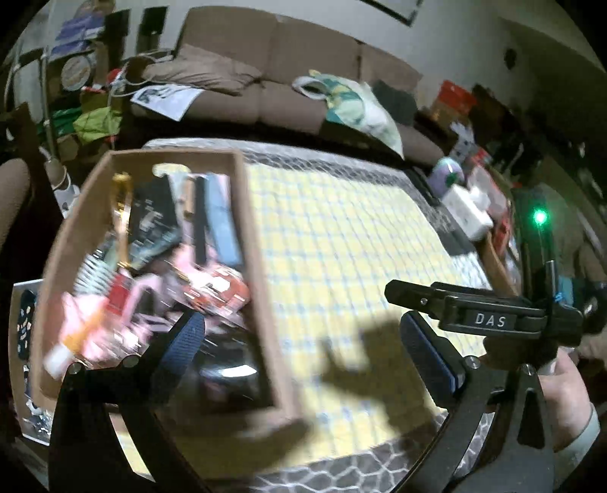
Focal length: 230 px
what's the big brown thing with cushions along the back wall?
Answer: it's a brown couch.
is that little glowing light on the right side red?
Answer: no, it's green
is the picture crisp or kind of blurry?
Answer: kind of blurry
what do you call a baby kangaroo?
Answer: a joey
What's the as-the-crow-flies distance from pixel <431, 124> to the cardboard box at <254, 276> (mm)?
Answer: 1856 millimeters
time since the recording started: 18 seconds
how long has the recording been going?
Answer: 18 seconds
